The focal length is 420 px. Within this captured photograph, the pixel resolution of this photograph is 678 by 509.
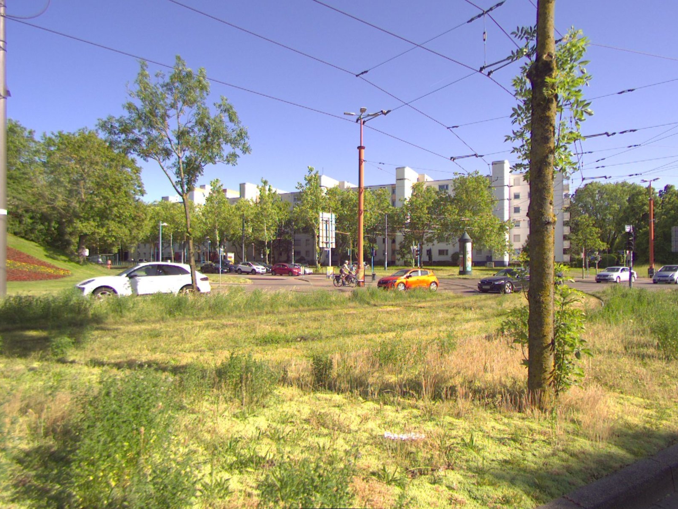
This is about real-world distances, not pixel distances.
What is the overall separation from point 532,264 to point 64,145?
42873 mm

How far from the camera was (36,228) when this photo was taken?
3687 centimetres

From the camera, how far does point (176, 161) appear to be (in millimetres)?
13902

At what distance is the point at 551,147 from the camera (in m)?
3.74

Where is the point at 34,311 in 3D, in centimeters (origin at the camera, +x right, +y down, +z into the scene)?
(-628, 113, 856)

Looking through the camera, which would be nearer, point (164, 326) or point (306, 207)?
point (164, 326)

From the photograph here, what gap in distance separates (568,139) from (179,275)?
14318 millimetres

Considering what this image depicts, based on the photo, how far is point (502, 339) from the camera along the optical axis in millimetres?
6476

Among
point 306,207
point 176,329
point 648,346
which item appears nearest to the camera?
point 648,346

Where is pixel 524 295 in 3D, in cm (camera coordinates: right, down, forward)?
(164, 35, 370)

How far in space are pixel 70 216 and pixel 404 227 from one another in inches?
2059

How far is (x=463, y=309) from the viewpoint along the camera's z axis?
39.9ft

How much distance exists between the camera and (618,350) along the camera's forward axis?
603 centimetres

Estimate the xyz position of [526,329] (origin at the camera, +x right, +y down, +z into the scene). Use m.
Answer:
(1.66, 0.64, 3.70)

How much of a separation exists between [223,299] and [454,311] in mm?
6170

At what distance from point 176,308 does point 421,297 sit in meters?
9.76

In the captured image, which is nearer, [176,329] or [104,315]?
[176,329]

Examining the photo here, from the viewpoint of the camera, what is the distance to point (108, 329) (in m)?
7.60

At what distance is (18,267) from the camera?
27346 millimetres

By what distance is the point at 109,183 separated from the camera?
121 ft

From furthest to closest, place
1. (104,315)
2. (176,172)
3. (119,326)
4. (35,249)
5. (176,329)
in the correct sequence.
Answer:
(35,249)
(176,172)
(104,315)
(119,326)
(176,329)

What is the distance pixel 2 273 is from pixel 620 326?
14.9 metres

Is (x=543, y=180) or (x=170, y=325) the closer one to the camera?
(x=543, y=180)
